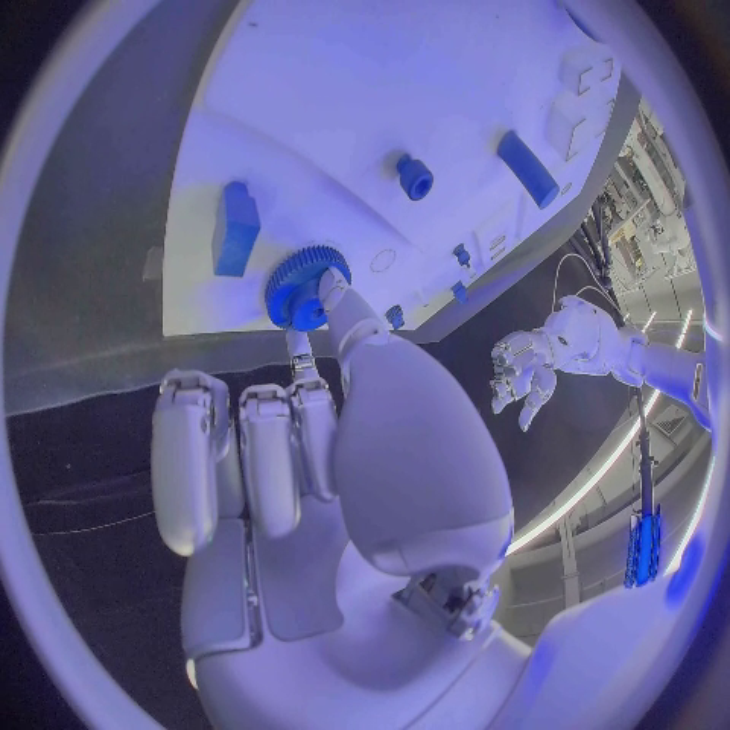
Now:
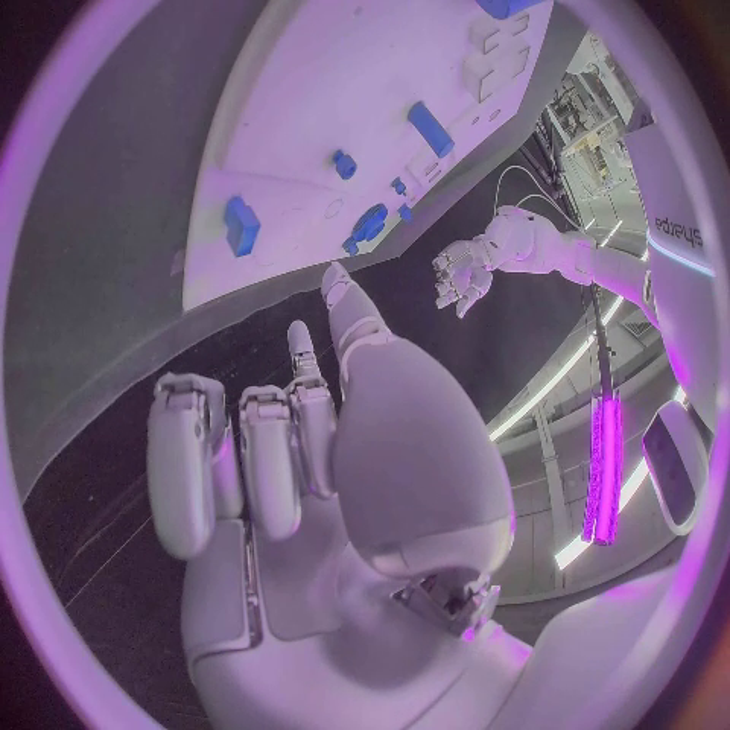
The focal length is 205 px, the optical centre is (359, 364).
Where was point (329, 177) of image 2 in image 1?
[388, 195]
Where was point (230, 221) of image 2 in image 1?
[221, 212]
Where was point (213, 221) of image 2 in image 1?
[200, 211]
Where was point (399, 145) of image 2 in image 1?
[479, 188]
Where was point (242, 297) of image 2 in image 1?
[251, 344]
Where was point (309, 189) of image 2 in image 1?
[354, 214]
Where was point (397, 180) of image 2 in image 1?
[461, 247]
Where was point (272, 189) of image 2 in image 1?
[298, 190]
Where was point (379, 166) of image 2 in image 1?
[451, 211]
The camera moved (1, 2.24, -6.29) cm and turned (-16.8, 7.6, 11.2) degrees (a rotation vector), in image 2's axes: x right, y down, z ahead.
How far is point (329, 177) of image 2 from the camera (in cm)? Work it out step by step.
Same point in image 1: (388, 195)
Lens distortion: too large to triangulate
Depth by eye ≈ 12.8 cm
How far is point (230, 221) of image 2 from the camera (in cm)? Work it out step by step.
Same point in image 1: (221, 212)
Lens distortion: too large to triangulate
Depth by eye ≈ 10.0 cm
